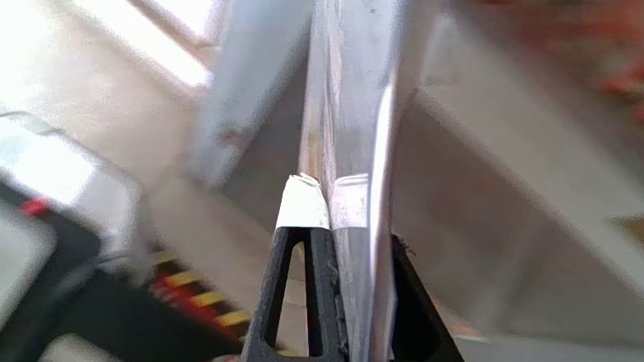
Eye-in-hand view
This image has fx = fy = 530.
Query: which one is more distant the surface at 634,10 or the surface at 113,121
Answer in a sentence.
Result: The more distant is the surface at 113,121.
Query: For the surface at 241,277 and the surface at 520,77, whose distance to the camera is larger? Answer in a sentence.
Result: The surface at 241,277 is the farther one.
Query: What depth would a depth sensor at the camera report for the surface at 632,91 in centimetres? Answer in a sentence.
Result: I'd say 32.0 centimeters.
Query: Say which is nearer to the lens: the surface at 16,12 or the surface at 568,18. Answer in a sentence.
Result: The surface at 568,18 is in front.
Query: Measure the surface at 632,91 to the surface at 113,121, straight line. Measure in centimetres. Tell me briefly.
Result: Straight line: 108.4 centimeters.
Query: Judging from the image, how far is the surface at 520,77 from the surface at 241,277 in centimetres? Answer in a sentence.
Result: The distance is about 94.5 centimeters.
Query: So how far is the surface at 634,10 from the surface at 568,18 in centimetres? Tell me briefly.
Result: Best guess: 3.6 centimeters.
